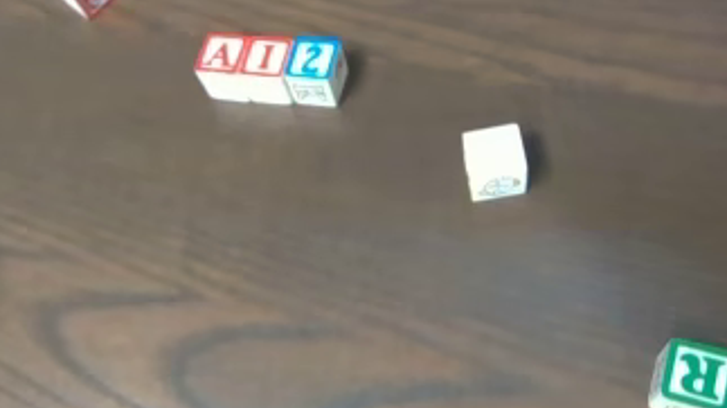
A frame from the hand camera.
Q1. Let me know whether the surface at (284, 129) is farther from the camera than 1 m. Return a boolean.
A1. false

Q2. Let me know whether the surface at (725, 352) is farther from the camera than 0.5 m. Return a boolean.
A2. false

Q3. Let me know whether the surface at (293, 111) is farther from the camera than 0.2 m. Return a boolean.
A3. true

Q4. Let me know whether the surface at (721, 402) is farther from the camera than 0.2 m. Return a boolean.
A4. true

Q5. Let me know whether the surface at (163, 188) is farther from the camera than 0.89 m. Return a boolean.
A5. false

